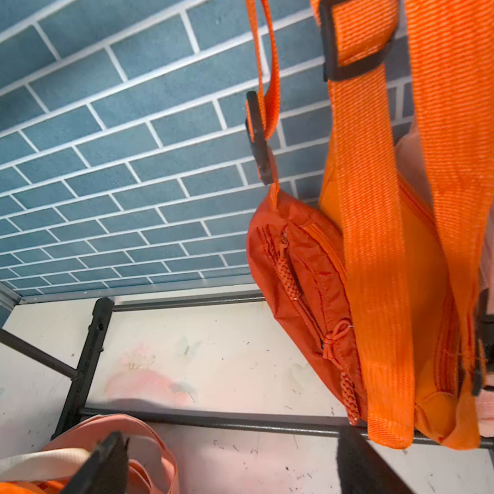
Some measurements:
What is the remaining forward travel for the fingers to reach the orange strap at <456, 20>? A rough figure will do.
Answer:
roughly 0.07 metres
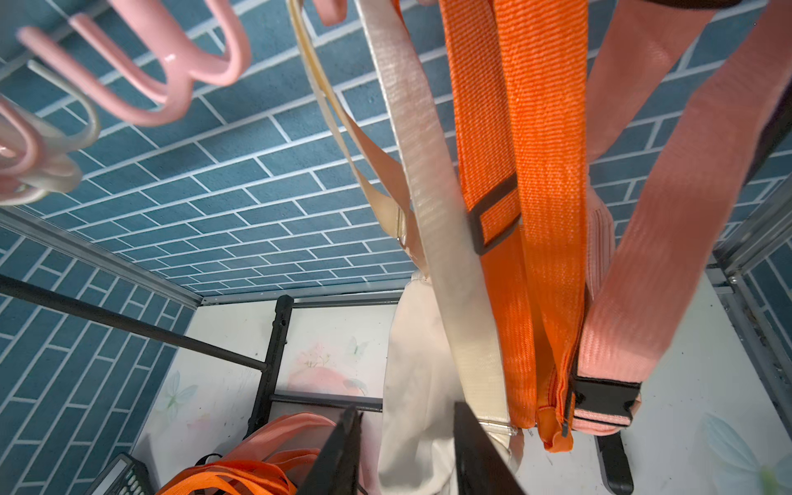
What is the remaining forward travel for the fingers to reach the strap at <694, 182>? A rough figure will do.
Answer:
roughly 0.04 metres
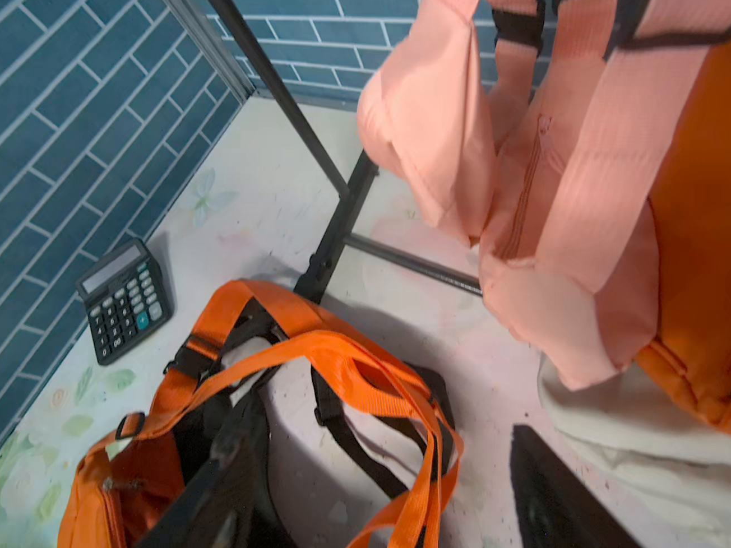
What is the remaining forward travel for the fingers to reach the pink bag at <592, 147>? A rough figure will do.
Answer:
roughly 0.09 metres
